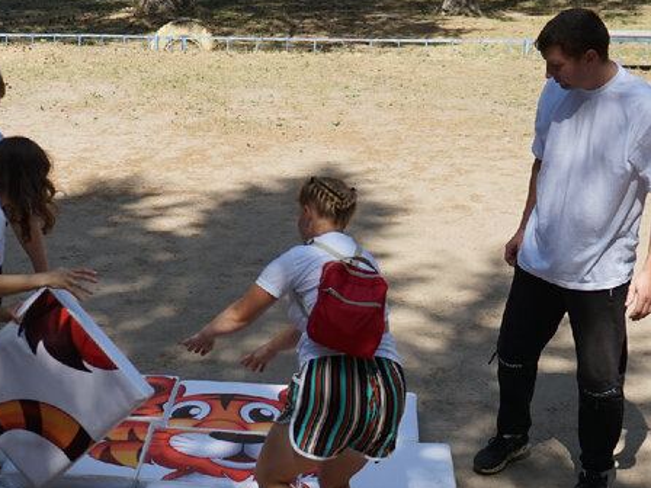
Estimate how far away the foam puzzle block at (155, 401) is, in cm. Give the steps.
Opposite edges: (165, 375), (147, 421)
Actual size ≈ 24.6 cm
Size in the image = √((165 − 147)² + (421 − 375)²) = 49 px
Focal length ≈ 1310 px
Depth = focal length × actual size / size in the image = 1310 × 24.6 / 49 = 657.7 cm
